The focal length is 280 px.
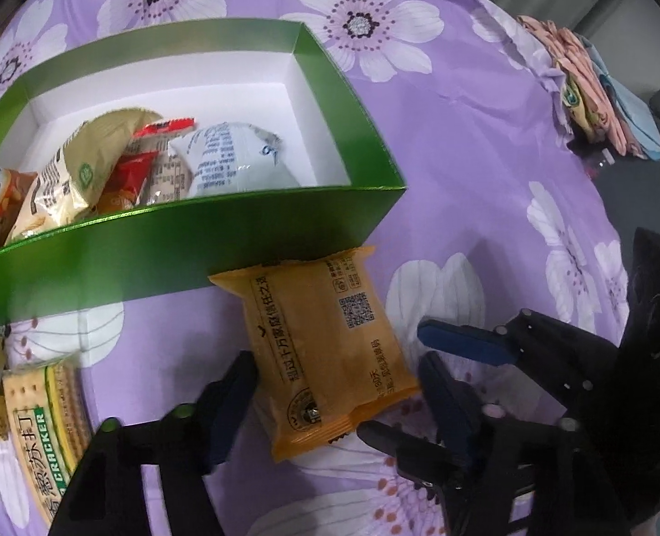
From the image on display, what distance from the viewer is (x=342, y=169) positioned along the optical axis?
5.72 inches

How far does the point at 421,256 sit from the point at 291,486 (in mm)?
155

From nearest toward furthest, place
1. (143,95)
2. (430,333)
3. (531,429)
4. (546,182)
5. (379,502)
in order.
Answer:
1. (531,429)
2. (379,502)
3. (430,333)
4. (143,95)
5. (546,182)

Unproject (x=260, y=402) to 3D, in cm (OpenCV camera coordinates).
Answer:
(-3.3, 6.1, 11.5)

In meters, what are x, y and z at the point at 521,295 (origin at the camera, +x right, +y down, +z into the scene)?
(0.163, 0.022, 0.198)

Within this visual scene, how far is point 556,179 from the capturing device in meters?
0.40

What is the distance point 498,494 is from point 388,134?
25.6cm

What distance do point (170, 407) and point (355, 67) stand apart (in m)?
0.38

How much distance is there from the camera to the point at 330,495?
0.332 ft

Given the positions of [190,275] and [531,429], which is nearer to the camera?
[531,429]

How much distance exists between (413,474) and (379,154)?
129 mm

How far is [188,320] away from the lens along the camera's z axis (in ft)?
0.40

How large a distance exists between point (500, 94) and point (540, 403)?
1.414ft

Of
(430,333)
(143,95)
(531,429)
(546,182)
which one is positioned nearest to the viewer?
(531,429)

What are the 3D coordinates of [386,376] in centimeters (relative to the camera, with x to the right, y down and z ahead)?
(2.5, 4.9, 11.8)

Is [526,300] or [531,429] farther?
[526,300]

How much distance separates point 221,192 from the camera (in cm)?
11.0

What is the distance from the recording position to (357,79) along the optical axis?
27.0 cm

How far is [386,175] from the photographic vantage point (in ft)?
0.36

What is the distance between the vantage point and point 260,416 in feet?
0.37

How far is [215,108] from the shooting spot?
0.616ft

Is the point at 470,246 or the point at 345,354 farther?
the point at 470,246
